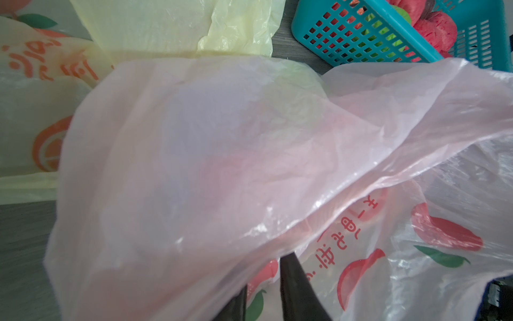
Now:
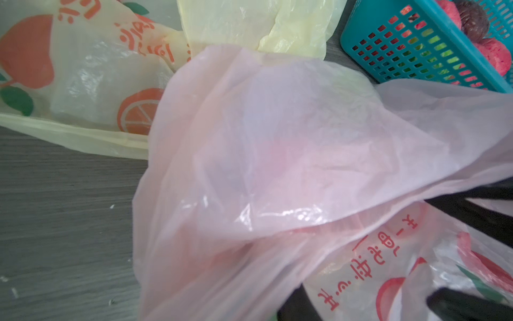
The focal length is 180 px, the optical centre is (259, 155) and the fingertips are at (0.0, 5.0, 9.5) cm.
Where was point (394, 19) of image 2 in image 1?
[336, 5]
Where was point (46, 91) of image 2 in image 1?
out of view
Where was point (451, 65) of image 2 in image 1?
[397, 48]
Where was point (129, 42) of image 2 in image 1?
[24, 69]
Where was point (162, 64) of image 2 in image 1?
[81, 85]
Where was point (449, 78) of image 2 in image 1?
[396, 59]
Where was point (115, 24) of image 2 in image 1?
[5, 48]
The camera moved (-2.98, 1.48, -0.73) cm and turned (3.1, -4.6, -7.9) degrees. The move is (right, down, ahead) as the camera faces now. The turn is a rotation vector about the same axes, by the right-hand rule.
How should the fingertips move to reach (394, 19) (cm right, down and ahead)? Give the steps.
Match in image 1: (336, 5)
Lens distortion: small
Without the rotation = (336, 5) rotated by (-3.1, 4.6, 7.9) degrees = (370, 28)
Parallax in x = 370 - 394 = -24 px
Pixels from centre = 370 - 259 = 111 px
Depth = (focal length × move right - pixels from centre × move ahead) / parallax = (180 × (-2.98) - 111 × (-0.73)) / (-24) = (-536.4 - (-81.03)) / (-24) = -455.37 / (-24) = 19.0 cm
Right of the camera ≈ 14.3 cm
Down from the camera ≈ -13.6 cm
From the fingertips = (right, down, depth) - fingertips = (14.3, -13.6, 19.0) - (0.0, 5.0, 9.5) = (14.3, -18.6, 9.5) cm
Would the fingertips close on that exact spot? no
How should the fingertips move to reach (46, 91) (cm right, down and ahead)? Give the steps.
Match in image 1: out of view, so can't triangulate
Depth ≈ 12.0 cm
Right of the camera ≈ -14.3 cm
Down from the camera ≈ -4.0 cm
From the fingertips = (right, down, depth) - fingertips = (-14.3, -4.0, 12.0) - (0.0, 5.0, 9.5) = (-14.3, -9.0, 2.5) cm
Would the fingertips close on that exact spot? no
